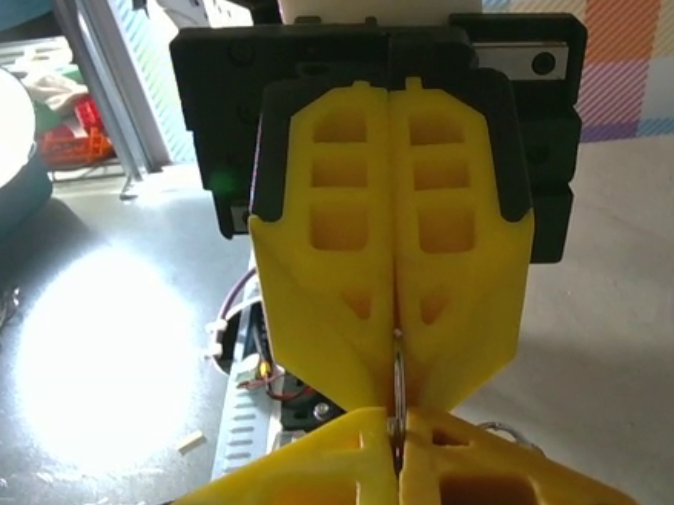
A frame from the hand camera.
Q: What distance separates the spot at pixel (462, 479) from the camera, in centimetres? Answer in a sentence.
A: The depth of the spot at pixel (462, 479) is 7.1 cm.
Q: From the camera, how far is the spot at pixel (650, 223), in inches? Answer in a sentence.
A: The camera is separated from the spot at pixel (650, 223) by 22.9 in.
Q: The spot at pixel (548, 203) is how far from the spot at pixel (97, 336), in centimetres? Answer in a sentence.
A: Between the spot at pixel (97, 336) and the spot at pixel (548, 203), the distance is 51.7 cm.
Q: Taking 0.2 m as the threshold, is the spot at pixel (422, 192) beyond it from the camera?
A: no
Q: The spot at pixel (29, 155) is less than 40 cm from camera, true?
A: no
